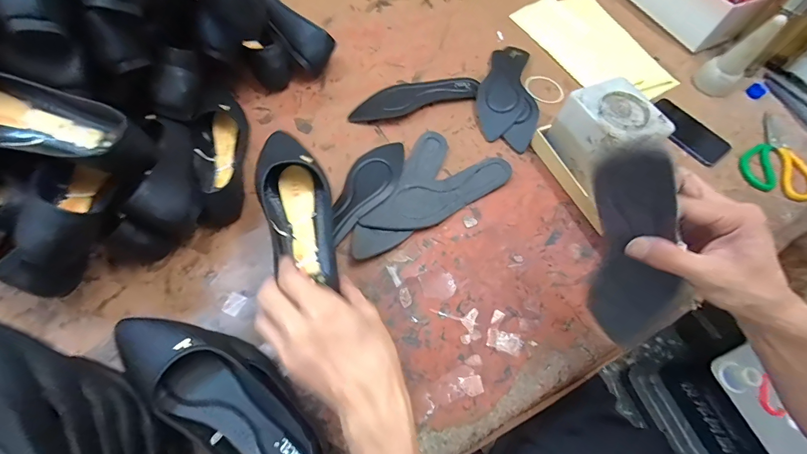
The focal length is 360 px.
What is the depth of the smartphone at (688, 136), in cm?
62.8
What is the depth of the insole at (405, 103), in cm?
62.8
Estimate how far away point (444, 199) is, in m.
0.534
